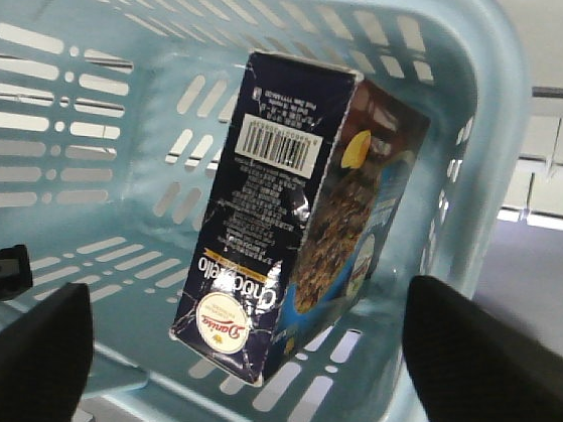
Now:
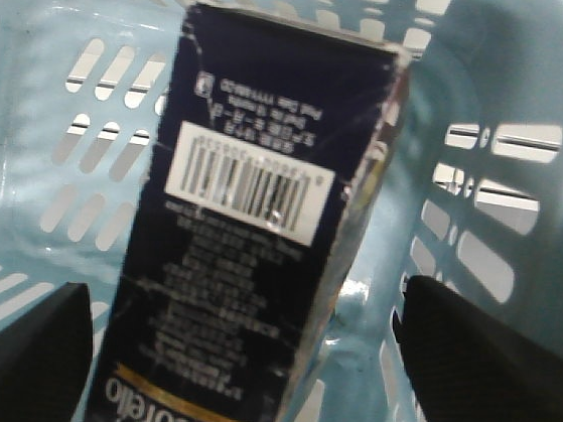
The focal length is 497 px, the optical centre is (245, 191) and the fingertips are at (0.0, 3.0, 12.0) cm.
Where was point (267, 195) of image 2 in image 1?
[288, 151]
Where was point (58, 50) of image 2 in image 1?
[173, 84]
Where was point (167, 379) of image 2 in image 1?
[232, 254]
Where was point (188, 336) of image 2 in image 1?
[244, 230]
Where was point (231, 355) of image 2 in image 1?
[266, 240]
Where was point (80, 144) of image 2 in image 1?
[184, 151]
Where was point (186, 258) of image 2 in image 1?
[244, 187]
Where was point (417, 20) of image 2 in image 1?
[415, 56]
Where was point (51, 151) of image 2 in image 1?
[164, 157]
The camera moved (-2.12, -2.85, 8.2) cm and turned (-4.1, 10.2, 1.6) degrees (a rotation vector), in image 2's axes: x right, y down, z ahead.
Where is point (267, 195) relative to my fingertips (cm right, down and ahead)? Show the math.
Match in image 1: (288, 151)
Lens distortion: small
With the camera's turn undone = (288, 151) rotated by (4.1, -10.2, -1.6) degrees = (198, 115)
Shift in y = 115 − 195 = -80 px
Pixels from centre = 115 − 191 = -76 px
Depth = (focal length × move down − pixels from centre × move ahead) ÷ shift = (497 × (-2.85) − (-76) × 8.2) ÷ (-80) = (-1416.45 − (-623.2)) ÷ (-80) = -793.25 ÷ (-80) = 9.9 cm
Right of the camera = (x − centre x) × depth ÷ focal length = (267 − 245) × 9.9 ÷ 497 = 0.4 cm
Down from the camera = (y − centre y) × depth ÷ focal length = (195 − 191) × 9.9 ÷ 497 = 0.1 cm
Offset = (right, down, depth) − fingertips = (0.4, 0.1, 9.9) − (0.0, 3.0, 12.0) = (0.4, -2.9, -2.1) cm
Is that point where the fingertips would close? no
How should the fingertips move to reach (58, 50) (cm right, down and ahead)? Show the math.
Match in image 1: (173, 84)
Lens distortion: small, but the shift is too small to rely on once the turn is undone
Estimated depth ≈ 27.8 cm
Right of the camera = (x − centre x) × depth ÷ focal length = (58 − 245) × 27.8 ÷ 497 = -10.5 cm
Down from the camera = (y − centre y) × depth ÷ focal length = (50 − 191) × 27.8 ÷ 497 = -7.9 cm
Offset = (right, down, depth) − fingertips = (-10.5, -7.9, 27.8) − (0.0, 3.0, 12.0) = (-10.5, -10.9, 15.8) cm
Is that point where the fingertips would close? no
